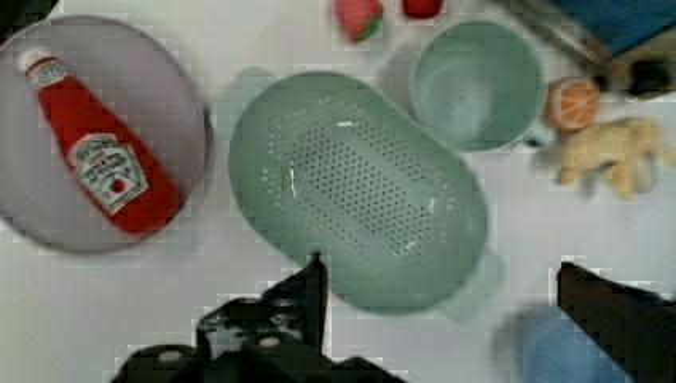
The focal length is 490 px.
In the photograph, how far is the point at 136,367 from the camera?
0.094 metres

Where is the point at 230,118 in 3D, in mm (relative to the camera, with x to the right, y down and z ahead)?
(-126, -74, 532)

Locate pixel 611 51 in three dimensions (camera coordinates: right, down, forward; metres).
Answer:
(0.287, -0.147, 0.537)

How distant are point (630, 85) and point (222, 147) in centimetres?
44.2

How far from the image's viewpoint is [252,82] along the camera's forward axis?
1.755 feet

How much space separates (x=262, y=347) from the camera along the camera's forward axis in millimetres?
100

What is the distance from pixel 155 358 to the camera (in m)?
0.096

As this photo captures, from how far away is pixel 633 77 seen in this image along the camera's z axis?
522 millimetres

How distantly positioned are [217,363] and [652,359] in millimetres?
104

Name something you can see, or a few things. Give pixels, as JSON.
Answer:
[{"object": "strainer", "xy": [356, 190]}]

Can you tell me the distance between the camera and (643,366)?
12.6 centimetres

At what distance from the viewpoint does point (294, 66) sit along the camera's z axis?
53.7 centimetres

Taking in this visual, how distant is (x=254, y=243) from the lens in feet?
1.743
